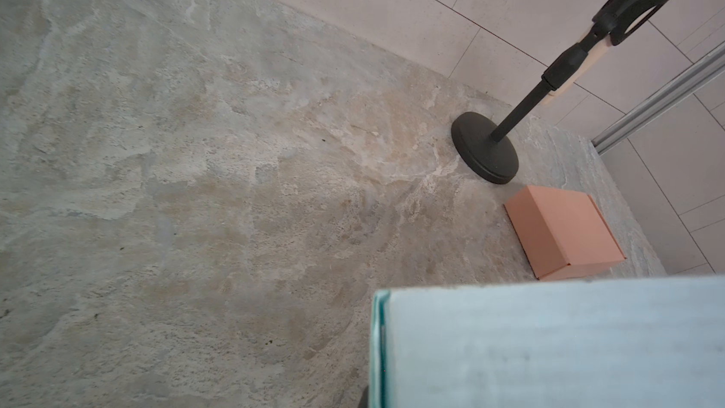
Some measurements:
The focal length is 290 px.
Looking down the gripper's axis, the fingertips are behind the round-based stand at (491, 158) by 13.2 inches.
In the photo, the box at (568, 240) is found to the right of the gripper.
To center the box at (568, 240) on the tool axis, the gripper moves 8.6 inches to the right and 2.9 inches down.
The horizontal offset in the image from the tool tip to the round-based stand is 5.9 inches to the right.
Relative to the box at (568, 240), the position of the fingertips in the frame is lower.
